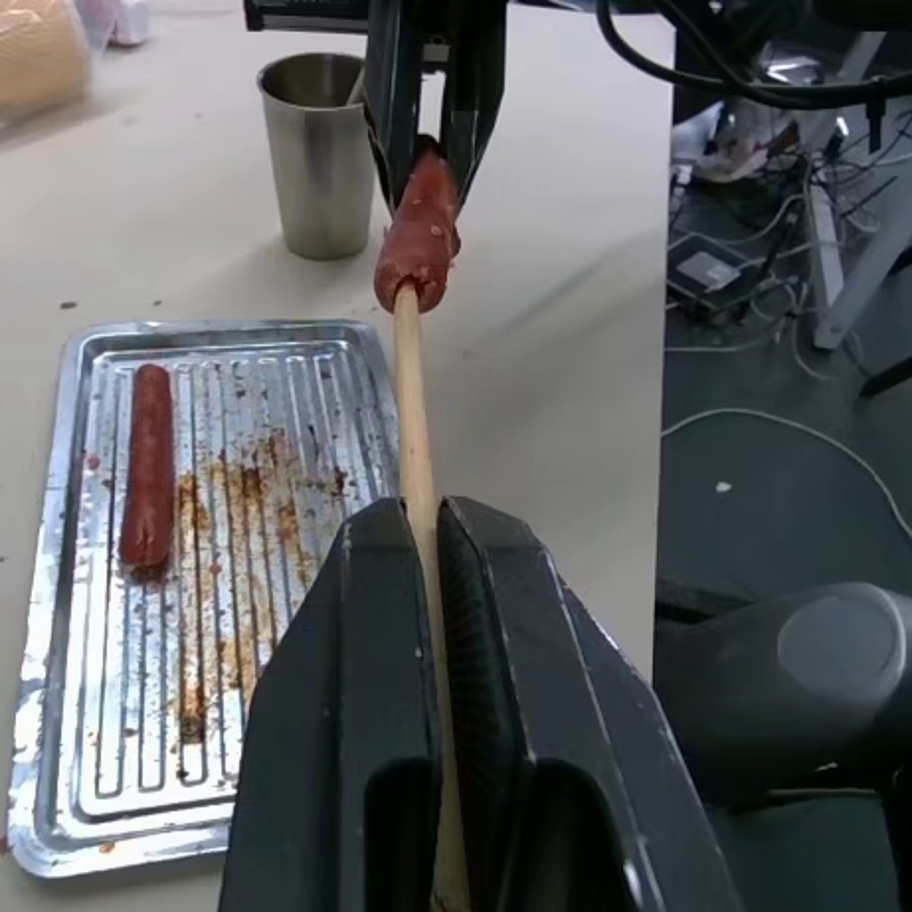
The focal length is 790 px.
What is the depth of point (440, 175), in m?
0.189
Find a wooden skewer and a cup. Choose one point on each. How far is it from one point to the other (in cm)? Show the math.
Wooden skewer: at (412, 426), depth ≈ 11.7 cm
Cup: at (317, 155), depth ≈ 36.4 cm
Gap across the image ≈ 14.6 cm
Depth gap = 36.4 - 11.7 = 24.7 cm
Total distance = √(gap across the image² + depth gap²) = √(14.6² + 24.7²) = 28.7 cm
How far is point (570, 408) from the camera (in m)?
0.322
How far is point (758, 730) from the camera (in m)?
0.417
